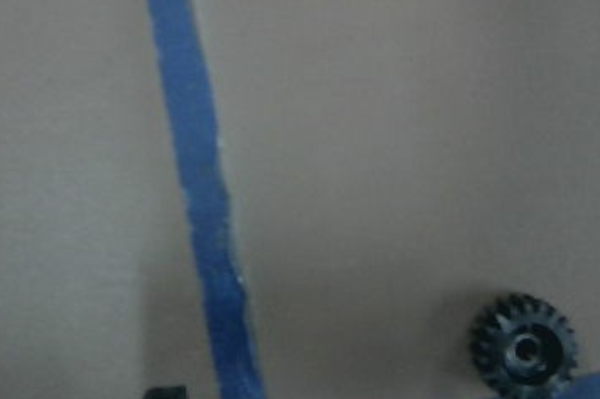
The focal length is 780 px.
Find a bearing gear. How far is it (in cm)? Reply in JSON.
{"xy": [521, 337], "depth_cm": 17.0}
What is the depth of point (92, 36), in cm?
16.5
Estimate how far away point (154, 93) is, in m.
0.167
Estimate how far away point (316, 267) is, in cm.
17.0
